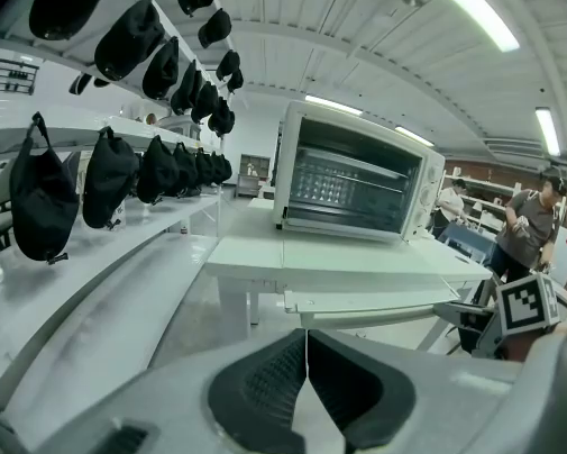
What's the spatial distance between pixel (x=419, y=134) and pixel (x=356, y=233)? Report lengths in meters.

Somewhere around 5.446 meters.

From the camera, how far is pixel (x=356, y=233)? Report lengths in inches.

14.8 inches.

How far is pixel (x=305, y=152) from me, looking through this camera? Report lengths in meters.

Around 0.358 meters.

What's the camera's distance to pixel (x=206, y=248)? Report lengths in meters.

About 1.467 meters.

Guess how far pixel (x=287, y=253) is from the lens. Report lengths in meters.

About 0.275 meters.

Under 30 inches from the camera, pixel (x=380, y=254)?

Yep.

